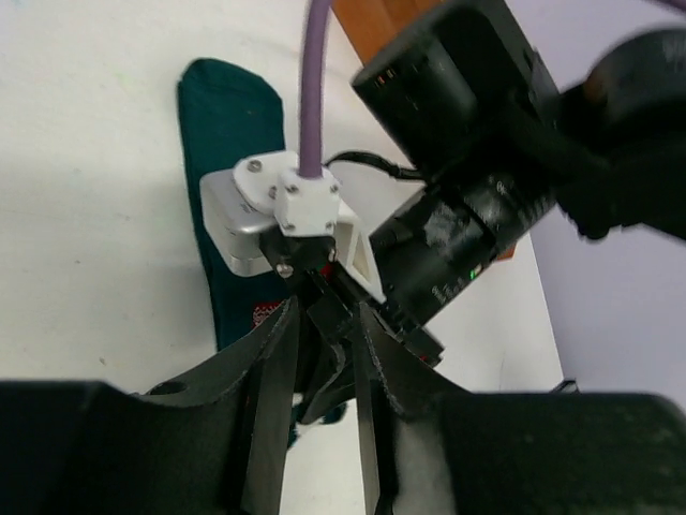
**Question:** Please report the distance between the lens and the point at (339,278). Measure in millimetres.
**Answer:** 194 millimetres.

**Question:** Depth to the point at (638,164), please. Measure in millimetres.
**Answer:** 151 millimetres.

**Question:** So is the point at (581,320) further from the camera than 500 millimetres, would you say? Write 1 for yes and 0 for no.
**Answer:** 1

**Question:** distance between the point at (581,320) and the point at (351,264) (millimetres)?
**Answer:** 679 millimetres.

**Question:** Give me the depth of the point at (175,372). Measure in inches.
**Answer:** 9.1 inches.

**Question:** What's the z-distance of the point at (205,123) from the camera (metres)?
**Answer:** 0.282 metres.

